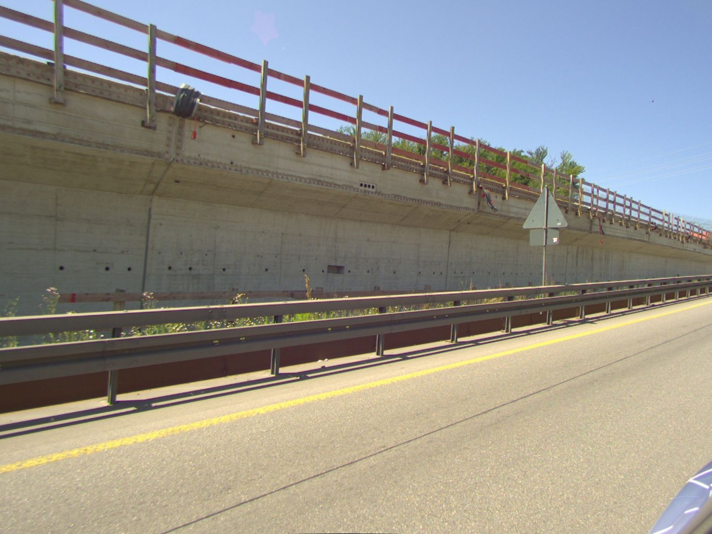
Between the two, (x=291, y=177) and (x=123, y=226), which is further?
(x=291, y=177)

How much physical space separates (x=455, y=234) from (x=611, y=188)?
11.8 meters

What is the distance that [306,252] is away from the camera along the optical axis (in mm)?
11579

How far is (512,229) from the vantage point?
17.5 meters

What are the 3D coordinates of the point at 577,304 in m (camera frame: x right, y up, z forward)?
(5.62, -0.90, 11.32)

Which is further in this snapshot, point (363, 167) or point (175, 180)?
point (363, 167)

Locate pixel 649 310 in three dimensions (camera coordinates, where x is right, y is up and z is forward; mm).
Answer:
(9343, -1329, 14277)

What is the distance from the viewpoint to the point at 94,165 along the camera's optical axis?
7691mm

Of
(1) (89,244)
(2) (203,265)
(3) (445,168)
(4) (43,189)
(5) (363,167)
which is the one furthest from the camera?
(3) (445,168)

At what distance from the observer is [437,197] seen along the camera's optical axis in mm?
13341

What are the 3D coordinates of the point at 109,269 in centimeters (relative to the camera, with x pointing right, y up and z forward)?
(-479, -4, 852)

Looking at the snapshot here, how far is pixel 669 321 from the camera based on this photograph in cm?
1157

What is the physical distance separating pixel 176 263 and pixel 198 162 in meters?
2.20

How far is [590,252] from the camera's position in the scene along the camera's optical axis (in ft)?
79.3

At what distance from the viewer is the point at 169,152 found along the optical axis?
8.15m

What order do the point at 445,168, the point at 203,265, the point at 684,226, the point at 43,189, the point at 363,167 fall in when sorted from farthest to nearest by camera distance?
the point at 684,226
the point at 445,168
the point at 363,167
the point at 203,265
the point at 43,189

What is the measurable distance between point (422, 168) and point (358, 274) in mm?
3499

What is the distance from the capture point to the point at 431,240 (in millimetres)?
14896

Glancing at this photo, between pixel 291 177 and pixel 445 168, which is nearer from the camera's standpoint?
pixel 291 177

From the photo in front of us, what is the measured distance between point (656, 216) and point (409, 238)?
22075 millimetres

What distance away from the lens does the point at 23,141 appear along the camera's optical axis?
679 cm

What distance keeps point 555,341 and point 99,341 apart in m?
8.70

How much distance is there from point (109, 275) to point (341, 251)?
5.88 meters
